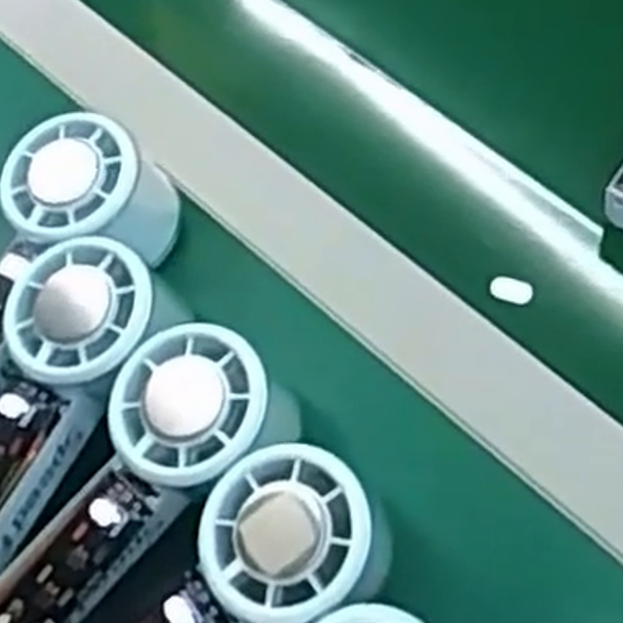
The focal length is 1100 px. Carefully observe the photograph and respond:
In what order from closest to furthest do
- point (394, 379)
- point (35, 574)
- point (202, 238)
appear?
1. point (35, 574)
2. point (394, 379)
3. point (202, 238)

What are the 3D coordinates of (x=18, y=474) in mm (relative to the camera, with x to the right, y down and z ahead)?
(-105, 58, 428)

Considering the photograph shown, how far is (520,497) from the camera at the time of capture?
0.433 meters

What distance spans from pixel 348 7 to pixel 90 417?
1036mm

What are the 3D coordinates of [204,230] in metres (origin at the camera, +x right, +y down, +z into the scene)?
(-0.048, -0.037, 0.505)

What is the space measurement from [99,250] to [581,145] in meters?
0.922

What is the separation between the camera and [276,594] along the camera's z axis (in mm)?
379

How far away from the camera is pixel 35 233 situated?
0.454m

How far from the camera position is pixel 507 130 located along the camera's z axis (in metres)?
1.332

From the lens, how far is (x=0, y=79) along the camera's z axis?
0.570 metres

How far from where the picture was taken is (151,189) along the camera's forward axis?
489mm

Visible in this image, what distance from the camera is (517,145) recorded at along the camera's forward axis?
51.87 inches

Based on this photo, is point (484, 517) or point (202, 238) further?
point (202, 238)

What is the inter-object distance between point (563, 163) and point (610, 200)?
0.858 m

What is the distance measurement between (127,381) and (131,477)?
34 mm

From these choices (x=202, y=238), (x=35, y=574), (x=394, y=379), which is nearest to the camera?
(x=35, y=574)

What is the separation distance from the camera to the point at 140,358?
41.7 centimetres

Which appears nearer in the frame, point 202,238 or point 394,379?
point 394,379

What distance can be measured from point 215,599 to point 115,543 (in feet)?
0.146

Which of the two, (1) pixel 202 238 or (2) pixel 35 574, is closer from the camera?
(2) pixel 35 574

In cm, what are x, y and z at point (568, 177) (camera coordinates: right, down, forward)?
(31.4, -16.2, 131.8)

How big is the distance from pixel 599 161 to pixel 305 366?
0.861 metres

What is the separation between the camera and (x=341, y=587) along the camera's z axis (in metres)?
0.376
